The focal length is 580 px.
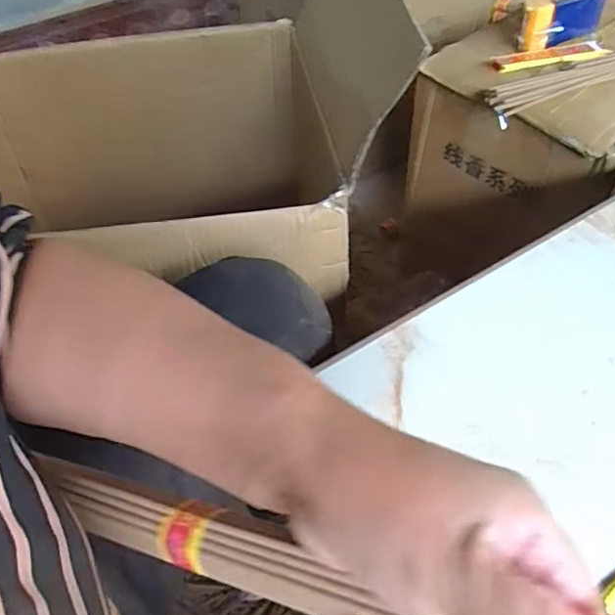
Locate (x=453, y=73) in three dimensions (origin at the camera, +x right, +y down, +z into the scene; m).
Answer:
(0.189, -0.304, 0.723)

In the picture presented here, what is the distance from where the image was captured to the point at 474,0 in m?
0.932

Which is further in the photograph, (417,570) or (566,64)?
(566,64)

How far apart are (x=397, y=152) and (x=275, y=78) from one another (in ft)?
1.152

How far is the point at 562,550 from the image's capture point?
0.197 meters

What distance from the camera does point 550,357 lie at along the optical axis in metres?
0.434

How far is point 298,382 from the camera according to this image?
0.745ft

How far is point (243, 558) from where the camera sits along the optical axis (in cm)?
24.5

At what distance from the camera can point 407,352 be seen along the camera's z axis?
1.452 feet

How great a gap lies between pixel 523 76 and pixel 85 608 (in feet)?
2.252

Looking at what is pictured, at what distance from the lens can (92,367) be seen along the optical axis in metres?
0.249

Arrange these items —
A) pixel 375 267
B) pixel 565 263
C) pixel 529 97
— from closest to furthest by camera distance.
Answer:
pixel 565 263
pixel 529 97
pixel 375 267

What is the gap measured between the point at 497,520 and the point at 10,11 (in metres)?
1.367

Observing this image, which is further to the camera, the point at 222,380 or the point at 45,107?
the point at 45,107

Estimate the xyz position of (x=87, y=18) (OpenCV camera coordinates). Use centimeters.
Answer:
(-49.0, -64.7, 123.8)

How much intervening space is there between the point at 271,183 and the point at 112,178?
22.6 cm

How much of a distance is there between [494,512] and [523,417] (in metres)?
0.245

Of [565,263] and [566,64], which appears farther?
[566,64]

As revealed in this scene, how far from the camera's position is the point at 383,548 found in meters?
0.187

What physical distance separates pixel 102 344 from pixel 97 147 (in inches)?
24.50

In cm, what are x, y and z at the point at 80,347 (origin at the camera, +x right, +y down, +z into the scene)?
(-9.6, 1.6, 25.1)

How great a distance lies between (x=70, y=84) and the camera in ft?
2.380

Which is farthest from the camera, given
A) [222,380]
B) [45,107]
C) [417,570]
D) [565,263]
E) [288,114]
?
[288,114]
